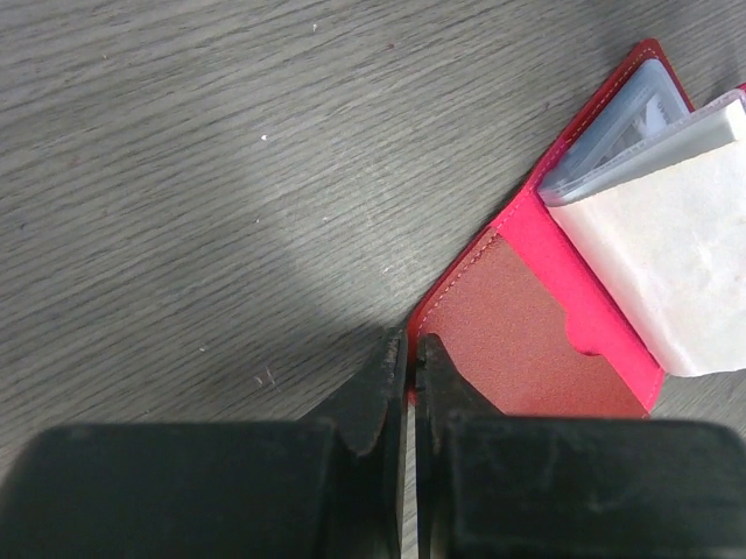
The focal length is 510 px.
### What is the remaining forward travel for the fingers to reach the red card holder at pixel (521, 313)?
0.7 inches more.

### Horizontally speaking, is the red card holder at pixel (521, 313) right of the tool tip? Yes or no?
Yes.

